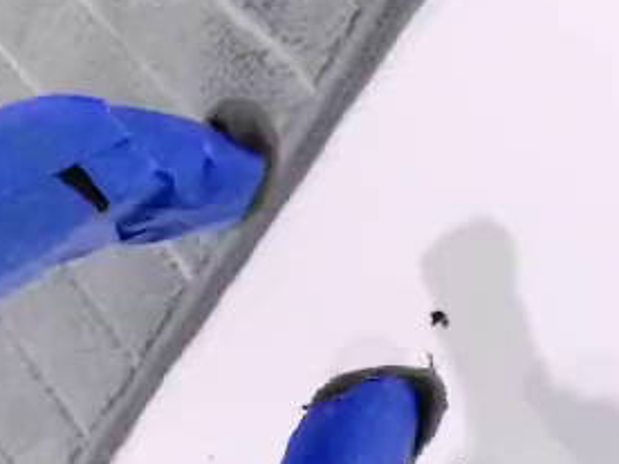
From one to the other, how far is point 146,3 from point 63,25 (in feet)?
0.073

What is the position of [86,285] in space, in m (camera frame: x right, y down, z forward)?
(-0.046, 0.011, 0.222)

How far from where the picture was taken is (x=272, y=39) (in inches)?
7.67

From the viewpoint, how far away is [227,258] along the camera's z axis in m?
0.203

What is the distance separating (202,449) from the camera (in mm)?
208

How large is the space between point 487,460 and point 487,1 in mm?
79

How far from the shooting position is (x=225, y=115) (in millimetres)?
201

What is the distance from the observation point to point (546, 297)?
0.547 feet

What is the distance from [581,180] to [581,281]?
0.66 inches

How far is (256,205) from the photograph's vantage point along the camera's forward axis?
19.8 cm

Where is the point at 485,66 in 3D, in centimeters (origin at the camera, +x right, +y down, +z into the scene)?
(3.0, -2.9, 17.2)

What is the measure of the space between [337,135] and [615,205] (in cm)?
5.5

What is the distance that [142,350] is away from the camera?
0.214 m

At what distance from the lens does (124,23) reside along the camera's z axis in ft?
0.704

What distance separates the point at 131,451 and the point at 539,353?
95mm

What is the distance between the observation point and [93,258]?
221 millimetres

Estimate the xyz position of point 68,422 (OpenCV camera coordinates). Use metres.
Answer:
(-0.050, 0.041, 0.226)

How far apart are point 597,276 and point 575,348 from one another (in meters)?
0.013
